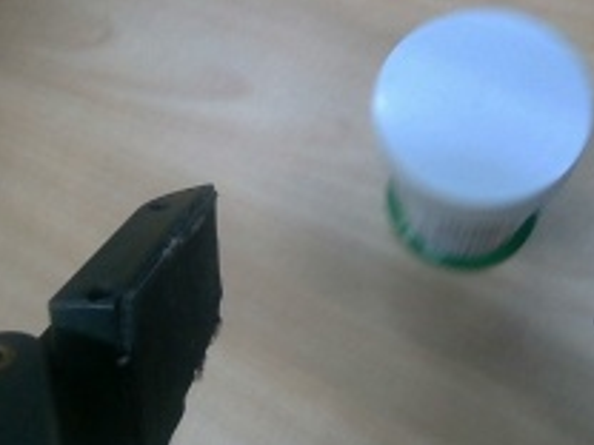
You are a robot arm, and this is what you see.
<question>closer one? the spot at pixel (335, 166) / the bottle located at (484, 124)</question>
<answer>bottle located at (484, 124)</answer>
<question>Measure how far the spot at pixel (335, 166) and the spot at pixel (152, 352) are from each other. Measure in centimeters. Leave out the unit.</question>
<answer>10.2</answer>
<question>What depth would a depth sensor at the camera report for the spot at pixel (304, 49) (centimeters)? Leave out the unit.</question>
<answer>18.3</answer>
